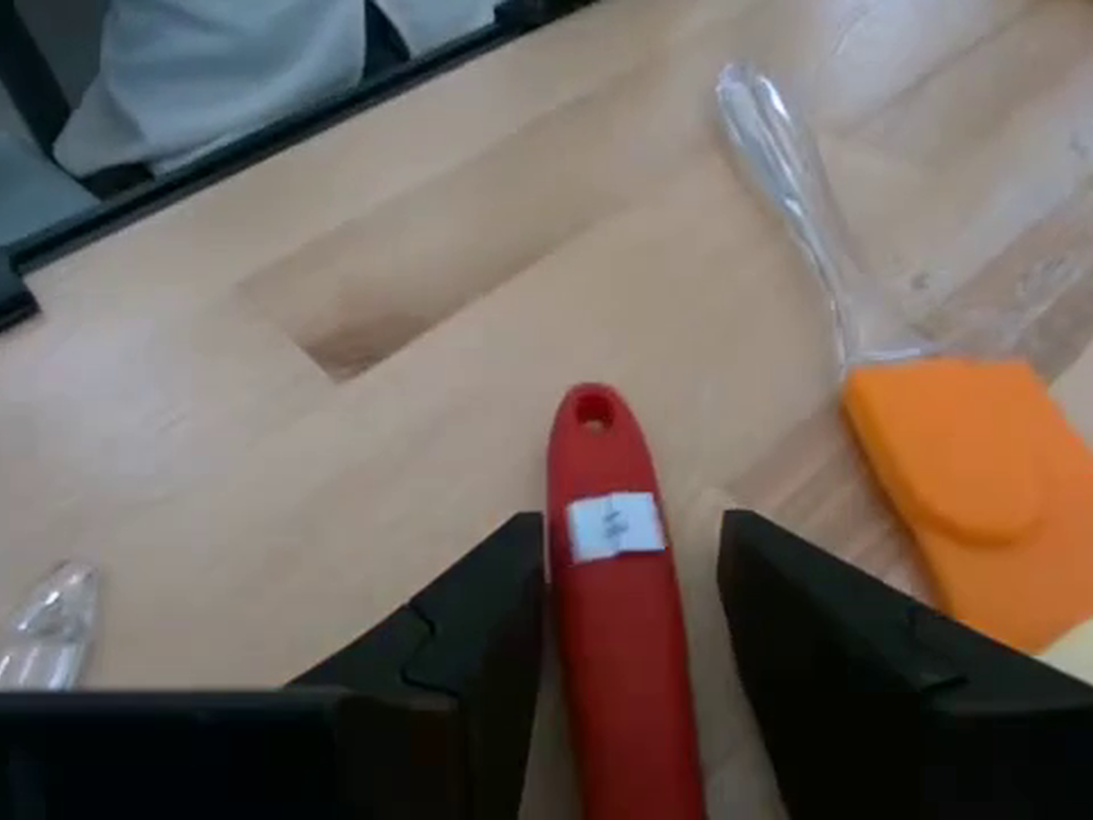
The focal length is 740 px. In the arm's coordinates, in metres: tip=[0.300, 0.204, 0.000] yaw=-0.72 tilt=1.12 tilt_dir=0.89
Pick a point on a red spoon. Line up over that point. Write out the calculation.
Red spoon: at (620, 597)
Spot straight below the gripper: (629, 540)
Error right in the image ≈ -0.002 m
Error up in the image ≈ -0.013 m
Image right, in the arm's axes = (cos(yaw), sin(yaw)) = (cos(-0.72), sin(-0.72)) = (0.752, -0.659)
Image up, in the arm's axes = (-sin(yaw), cos(yaw)) = (0.659, 0.752)
Move = error right × image right + error up × image up = -0.002 × (0.752, -0.659) + (-0.013) × (0.659, 0.752) = (-0.010, -0.008) m
Target = tip + move = (0.300, 0.204) + (-0.010, -0.008) = (0.290, 0.196) m
Distance to move = √((-0.010)² + (-0.008)²) = 0.013 m
Lined up already (within 0.02 m)? 0.013 < 0.02, so yes
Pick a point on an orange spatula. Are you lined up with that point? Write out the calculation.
Orange spatula: at (1012, 493)
Spot straight below the gripper: (629, 540)
Error right in the image ≈ 0.058 m
Error up in the image ≈ 0.005 m
Image right, in the arm's axes = (cos(yaw), sin(yaw)) = (cos(-0.72), sin(-0.72)) = (0.752, -0.659)
Image up, in the arm's axes = (-sin(yaw), cos(yaw)) = (0.659, 0.752)
Move = error right × image right + error up × image up = 0.058 × (0.752, -0.659) + 0.005 × (0.659, 0.752) = (0.047, -0.034) m
Target = tip + move = (0.300, 0.204) + (0.047, -0.034) = (0.347, 0.170) m
Distance to move = √(0.047² + (-0.034)²) = 0.058 m
Lined up (within 0.02 m)? 0.058 ≥ 0.02, so no
